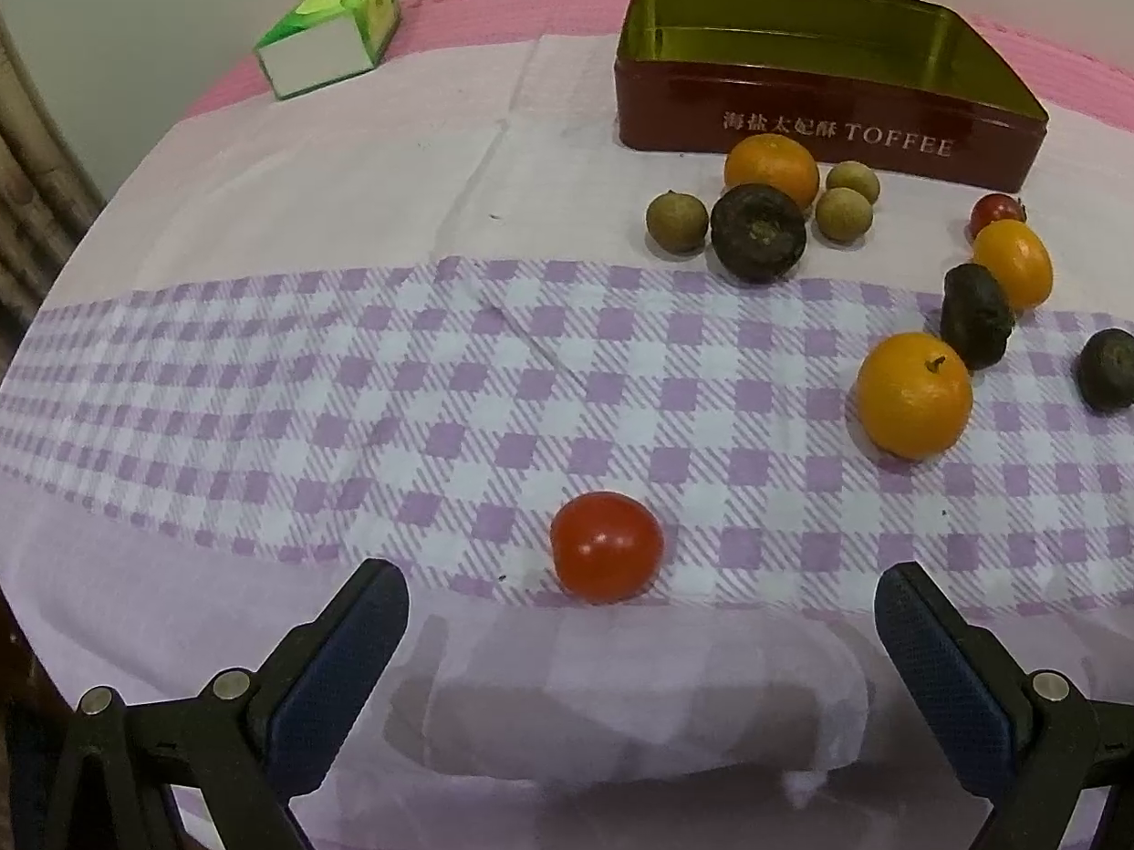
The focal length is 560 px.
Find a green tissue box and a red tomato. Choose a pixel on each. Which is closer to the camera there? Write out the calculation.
Green tissue box: at (336, 32), depth ≈ 32.6 cm
Red tomato: at (604, 533), depth ≈ 14.6 cm
Compare the depths: 14.6 < 32.6
Answer: red tomato
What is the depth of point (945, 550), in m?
0.162
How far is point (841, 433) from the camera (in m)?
0.185
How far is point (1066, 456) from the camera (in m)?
0.174
